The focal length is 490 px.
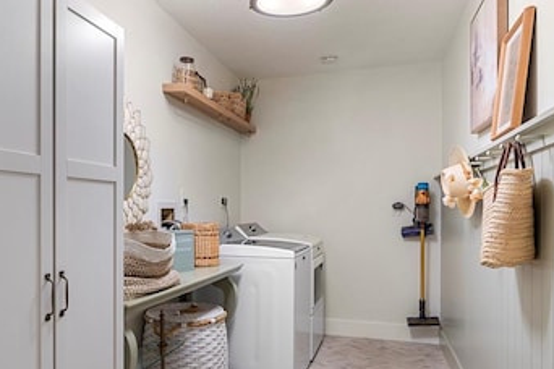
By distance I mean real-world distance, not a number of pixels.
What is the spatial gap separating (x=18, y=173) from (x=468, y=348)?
2.72 m

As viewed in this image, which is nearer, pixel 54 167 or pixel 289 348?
pixel 54 167

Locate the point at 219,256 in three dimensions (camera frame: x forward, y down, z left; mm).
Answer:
(3130, 469, 379)

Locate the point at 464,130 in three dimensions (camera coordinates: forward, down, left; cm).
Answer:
(330, -32, -112)

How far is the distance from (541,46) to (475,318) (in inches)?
59.6

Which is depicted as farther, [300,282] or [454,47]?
[454,47]

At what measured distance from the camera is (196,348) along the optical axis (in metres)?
2.56

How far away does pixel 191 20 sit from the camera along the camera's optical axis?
3296 millimetres

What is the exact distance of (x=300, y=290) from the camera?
128 inches

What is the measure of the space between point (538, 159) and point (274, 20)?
2.05 metres

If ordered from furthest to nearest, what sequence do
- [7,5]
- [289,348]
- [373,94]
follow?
[373,94] > [289,348] > [7,5]

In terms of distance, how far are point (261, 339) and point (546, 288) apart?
1.82 metres

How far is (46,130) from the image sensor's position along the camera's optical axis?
4.21ft

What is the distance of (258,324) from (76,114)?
80.2 inches

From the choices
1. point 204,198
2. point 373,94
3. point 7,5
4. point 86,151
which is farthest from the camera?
point 373,94

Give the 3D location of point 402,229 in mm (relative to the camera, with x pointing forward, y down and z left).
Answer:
(4456, 401, -1048)

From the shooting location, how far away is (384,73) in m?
4.58

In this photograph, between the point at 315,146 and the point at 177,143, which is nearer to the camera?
the point at 177,143

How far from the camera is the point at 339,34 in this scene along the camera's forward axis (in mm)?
3683

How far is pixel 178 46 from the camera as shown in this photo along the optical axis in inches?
131

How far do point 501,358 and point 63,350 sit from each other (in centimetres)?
181

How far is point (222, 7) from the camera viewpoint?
3110mm

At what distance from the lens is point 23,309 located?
45.7 inches
